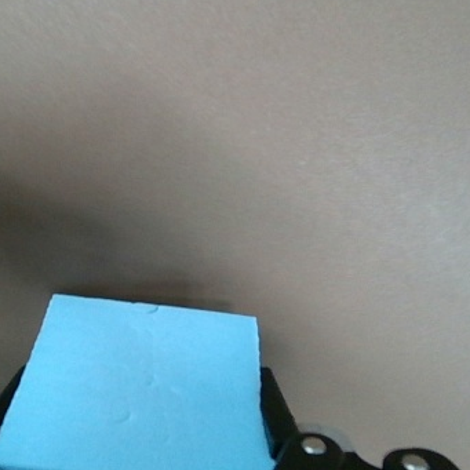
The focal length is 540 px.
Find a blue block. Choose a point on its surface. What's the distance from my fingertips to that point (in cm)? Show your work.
Where the fingertips would meet: at (145, 391), depth: about 16.4 cm
Blue block: at (134, 416), depth: about 12.1 cm
Forward = object depth - fingertip depth = 12.1 - 16.4 = -4.3 cm
Right of the fingertips: about 0.0 cm
Down from the fingertips: about -1.1 cm
Distance = sqrt(forward^2 + right^2 + down^2) = sqrt((-4.3)^2 + 0.0^2 + (-1.1)^2) = 4.4 cm
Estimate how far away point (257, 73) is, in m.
0.148
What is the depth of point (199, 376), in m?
0.134
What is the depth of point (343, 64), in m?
0.149
